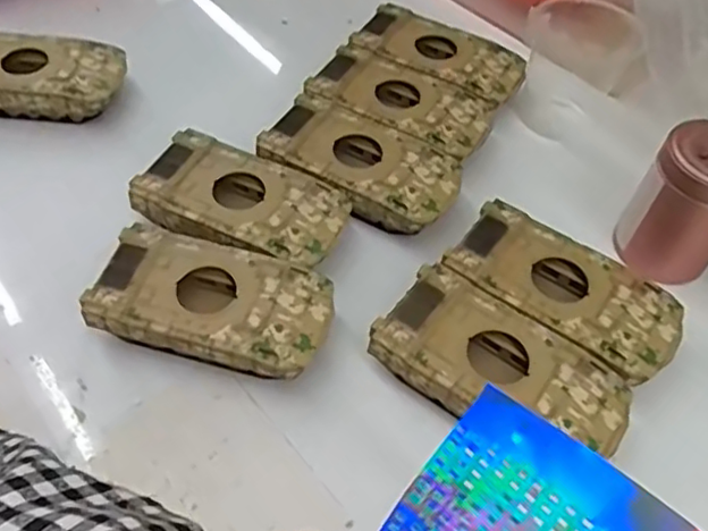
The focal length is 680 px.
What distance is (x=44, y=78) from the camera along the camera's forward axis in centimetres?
35.3

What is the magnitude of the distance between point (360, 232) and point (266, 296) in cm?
6.9

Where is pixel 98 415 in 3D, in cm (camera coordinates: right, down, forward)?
(-10.2, 6.0, 26.9)

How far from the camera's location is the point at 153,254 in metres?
0.29

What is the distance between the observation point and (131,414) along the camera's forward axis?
269 millimetres

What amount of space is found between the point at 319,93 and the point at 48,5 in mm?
222

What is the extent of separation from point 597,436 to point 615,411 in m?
0.01

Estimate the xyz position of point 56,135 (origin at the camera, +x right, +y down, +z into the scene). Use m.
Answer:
(-0.162, -0.071, 0.364)

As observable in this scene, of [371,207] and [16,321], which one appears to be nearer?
[16,321]

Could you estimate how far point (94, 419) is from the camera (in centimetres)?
26.8

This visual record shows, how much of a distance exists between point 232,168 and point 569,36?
227 millimetres

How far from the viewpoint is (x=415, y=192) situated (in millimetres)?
328

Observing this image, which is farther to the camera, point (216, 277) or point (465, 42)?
point (465, 42)

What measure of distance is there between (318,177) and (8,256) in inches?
5.91

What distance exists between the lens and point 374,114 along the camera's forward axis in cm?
35.9

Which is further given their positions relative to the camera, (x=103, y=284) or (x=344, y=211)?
(x=344, y=211)

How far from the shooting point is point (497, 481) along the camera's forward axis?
15.7 centimetres

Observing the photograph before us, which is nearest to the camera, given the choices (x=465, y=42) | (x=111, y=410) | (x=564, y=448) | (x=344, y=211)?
(x=564, y=448)

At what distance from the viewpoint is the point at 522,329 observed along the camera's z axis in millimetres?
283

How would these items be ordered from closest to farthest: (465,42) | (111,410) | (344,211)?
(111,410)
(344,211)
(465,42)

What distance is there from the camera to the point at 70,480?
0.18 m

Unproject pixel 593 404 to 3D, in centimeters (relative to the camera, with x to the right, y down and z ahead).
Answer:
(9.2, 5.3, 26.7)

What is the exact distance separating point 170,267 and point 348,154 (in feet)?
0.39
